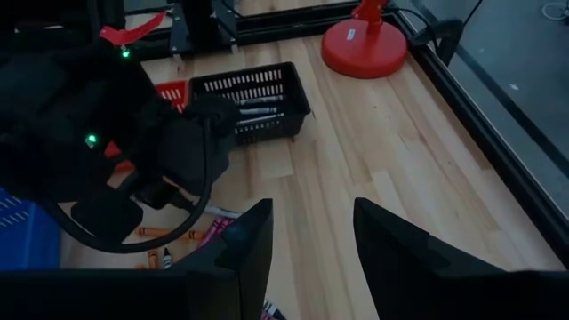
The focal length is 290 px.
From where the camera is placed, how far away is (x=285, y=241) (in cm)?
32.4

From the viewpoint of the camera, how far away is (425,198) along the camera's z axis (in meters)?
0.35

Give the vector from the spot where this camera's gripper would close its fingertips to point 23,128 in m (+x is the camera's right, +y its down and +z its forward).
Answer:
(-0.143, -0.035, 0.034)

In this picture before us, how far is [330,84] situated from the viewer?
476 millimetres

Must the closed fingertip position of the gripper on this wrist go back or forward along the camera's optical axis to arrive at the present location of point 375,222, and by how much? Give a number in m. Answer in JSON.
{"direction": "back", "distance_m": 0.024}

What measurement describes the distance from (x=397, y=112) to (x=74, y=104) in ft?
1.30

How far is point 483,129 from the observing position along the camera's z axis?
1.262 ft

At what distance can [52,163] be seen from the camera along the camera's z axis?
6.14 inches

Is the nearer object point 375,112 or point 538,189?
point 538,189

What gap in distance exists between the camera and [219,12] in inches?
21.21

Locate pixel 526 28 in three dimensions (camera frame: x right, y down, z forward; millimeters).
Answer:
(1700, -942, 2033)

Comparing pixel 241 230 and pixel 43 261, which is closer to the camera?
pixel 241 230

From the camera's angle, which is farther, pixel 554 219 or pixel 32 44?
pixel 554 219

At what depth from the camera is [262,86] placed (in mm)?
445

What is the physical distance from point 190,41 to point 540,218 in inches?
22.81

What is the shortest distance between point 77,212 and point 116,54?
5.10 inches

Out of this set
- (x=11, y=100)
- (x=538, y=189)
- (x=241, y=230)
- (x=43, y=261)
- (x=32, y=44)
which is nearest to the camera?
(x=241, y=230)

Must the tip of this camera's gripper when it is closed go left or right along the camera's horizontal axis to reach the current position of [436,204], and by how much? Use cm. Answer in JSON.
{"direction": "right", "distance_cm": 16.6}

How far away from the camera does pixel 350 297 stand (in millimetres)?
287

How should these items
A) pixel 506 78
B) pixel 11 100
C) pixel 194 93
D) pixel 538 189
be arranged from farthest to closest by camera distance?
pixel 506 78 > pixel 194 93 > pixel 538 189 > pixel 11 100

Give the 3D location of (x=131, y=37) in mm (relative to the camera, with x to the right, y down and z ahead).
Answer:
(-104, -82, 191)

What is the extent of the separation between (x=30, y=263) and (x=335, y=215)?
0.31 metres

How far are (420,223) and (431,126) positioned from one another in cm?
15.8

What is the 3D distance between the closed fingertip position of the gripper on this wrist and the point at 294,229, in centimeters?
23.1

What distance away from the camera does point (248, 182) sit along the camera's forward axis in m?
0.37

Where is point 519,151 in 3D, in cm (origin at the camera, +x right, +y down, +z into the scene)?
(113.8, -4.4, 140.1)

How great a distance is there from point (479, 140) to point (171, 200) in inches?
15.53
